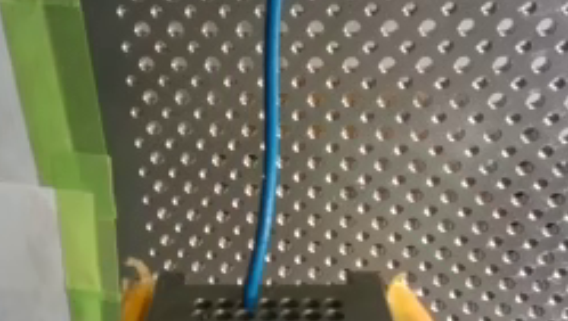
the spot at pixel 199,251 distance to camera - 45.6 cm
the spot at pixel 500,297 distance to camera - 44.2 cm
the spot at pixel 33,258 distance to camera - 47.8 cm
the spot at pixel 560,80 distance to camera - 38.3 cm
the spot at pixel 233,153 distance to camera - 42.4 cm
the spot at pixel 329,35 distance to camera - 38.8 cm
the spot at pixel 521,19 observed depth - 37.2 cm
